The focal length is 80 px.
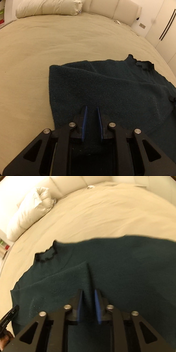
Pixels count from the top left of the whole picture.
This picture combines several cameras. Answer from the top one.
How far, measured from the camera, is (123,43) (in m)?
0.34

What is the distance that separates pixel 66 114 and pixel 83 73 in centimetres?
8.0

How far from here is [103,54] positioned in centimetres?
22.7

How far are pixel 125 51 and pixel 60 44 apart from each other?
242mm

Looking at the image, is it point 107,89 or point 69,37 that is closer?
point 107,89

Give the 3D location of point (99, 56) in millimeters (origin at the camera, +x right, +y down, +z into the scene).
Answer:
(31, -85, 214)

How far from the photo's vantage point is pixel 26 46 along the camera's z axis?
0.18 meters

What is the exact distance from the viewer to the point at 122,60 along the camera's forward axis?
0.23 meters

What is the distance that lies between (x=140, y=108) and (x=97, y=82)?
0.358 ft

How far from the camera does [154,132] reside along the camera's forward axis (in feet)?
0.38

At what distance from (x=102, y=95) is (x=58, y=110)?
7.7 centimetres

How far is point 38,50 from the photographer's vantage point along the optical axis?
0.18 meters

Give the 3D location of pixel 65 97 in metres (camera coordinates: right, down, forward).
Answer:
(-0.034, 0.015, 0.126)

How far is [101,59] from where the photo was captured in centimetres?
20.7

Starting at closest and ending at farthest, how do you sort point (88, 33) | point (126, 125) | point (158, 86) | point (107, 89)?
point (126, 125) → point (107, 89) → point (158, 86) → point (88, 33)

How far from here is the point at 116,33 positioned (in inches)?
17.08

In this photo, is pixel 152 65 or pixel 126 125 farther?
pixel 152 65
